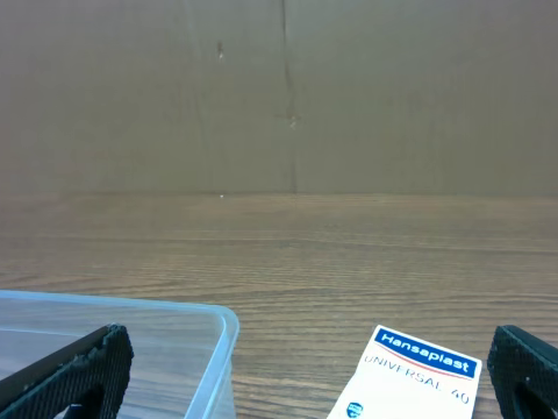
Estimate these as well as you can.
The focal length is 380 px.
- What distance separates the container at pixel <1, 327> from the camera, in cm? No need to be exact.
- 28 cm
- The gripper must shift which way to line up with the container at pixel <1, 327>, left or right?
- Left
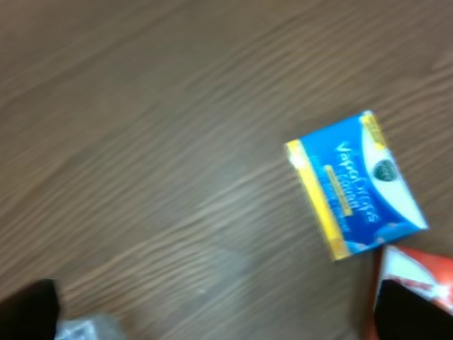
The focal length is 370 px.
- What distance separates the blue box at pixel <368, 214> from the camera, in cm? No need to be exact.
- 31 cm
- The gripper must shift which way to line up with the red packet at pixel <438, 276>, left or right?
- Right
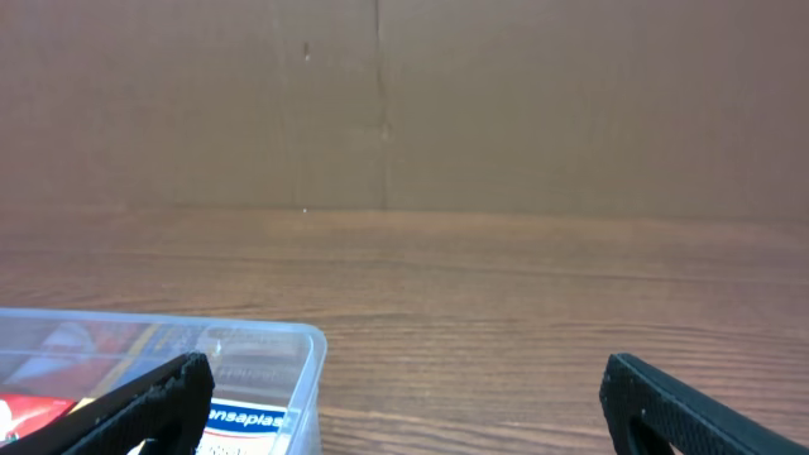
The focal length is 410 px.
- What distance separates the container at pixel <73, 353> from the camera, in cm? No need to be exact.
- 27 cm
- The gripper must shift which way to line up with the container at pixel <73, 353>, left or right?
- Left
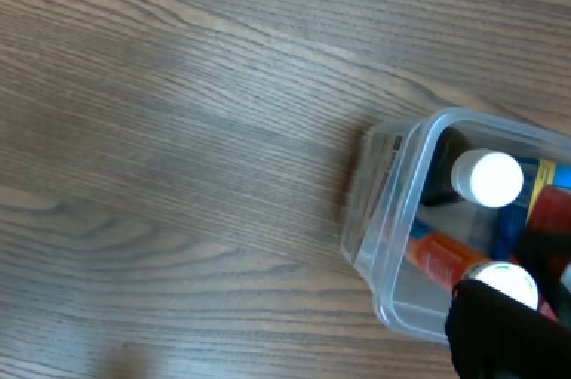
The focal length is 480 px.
- What distance separates the bottle cap at pixel <487, 169> from the camera, in cm? No need to be exact.
- 25 cm
- The gripper must shift which way to line up with the container at pixel <381, 208>, left or right?
- Right
